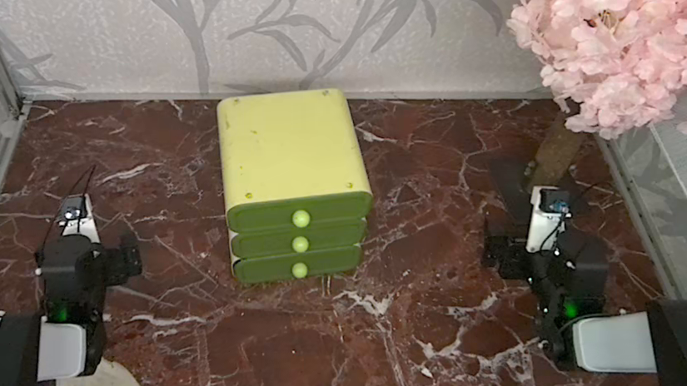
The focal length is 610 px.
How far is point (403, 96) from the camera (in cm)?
126.7
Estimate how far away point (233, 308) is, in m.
0.946
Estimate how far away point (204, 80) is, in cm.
124.7
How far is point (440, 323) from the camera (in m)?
0.935
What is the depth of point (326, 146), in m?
0.862
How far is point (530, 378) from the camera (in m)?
0.880
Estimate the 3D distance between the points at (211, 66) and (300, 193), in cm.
49.0
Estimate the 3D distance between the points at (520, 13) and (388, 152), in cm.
44.9
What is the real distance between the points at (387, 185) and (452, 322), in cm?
26.9
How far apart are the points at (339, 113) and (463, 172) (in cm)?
33.2
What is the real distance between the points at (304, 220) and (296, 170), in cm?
7.0
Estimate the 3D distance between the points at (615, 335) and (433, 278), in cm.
37.0
